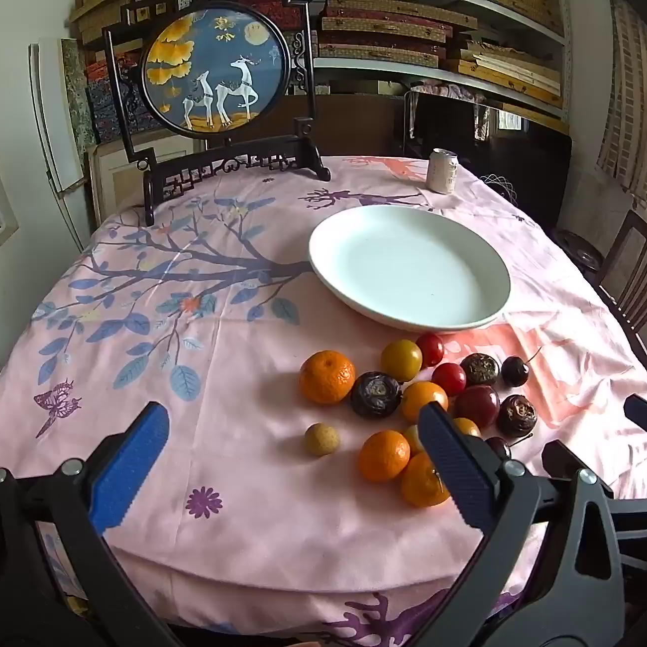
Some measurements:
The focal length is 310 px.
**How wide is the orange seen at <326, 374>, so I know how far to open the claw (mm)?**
Roughly 41 millimetres.

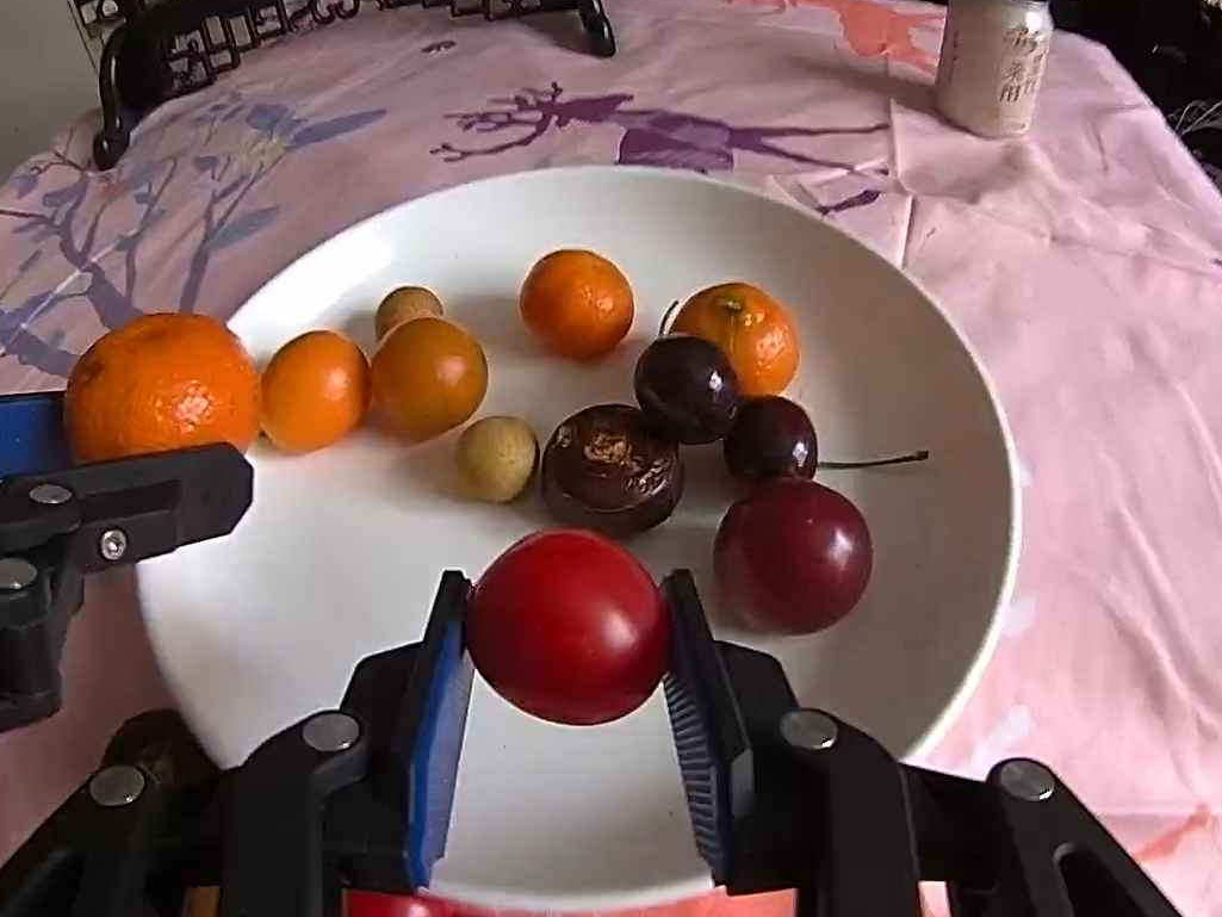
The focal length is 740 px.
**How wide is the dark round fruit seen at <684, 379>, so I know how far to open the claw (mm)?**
Roughly 27 millimetres.

